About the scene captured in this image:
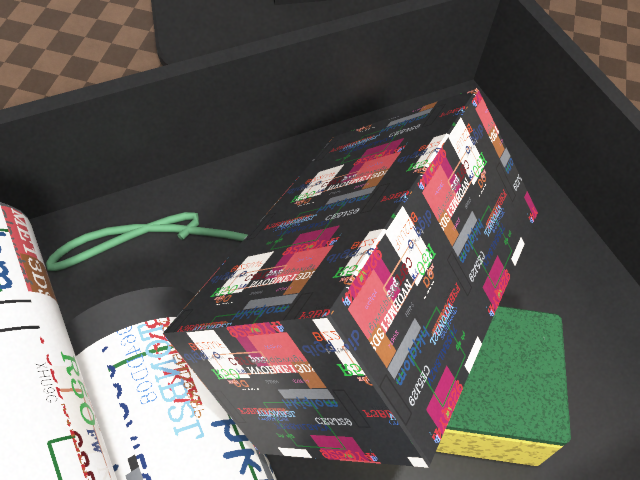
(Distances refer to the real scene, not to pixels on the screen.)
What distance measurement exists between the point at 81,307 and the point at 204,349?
5.69 inches

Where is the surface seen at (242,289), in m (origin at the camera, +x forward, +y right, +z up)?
(0.222, -0.025, -0.016)

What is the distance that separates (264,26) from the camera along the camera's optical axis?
1.479 feet

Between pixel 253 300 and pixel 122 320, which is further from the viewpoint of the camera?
pixel 122 320

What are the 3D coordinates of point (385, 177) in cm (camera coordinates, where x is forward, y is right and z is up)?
(23.6, 2.3, 2.2)

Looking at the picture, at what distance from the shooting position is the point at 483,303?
0.784 feet

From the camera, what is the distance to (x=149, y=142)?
0.360 metres

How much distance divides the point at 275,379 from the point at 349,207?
63 mm

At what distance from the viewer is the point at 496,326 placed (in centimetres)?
30.3

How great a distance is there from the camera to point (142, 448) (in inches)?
9.42

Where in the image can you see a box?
(365,290)

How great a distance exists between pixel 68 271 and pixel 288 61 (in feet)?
0.521

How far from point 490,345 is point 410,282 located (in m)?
0.107

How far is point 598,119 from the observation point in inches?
13.86

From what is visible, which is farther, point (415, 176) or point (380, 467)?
point (380, 467)

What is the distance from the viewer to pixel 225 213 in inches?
14.79

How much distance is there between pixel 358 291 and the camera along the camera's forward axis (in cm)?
18.9

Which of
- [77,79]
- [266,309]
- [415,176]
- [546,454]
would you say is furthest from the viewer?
[77,79]
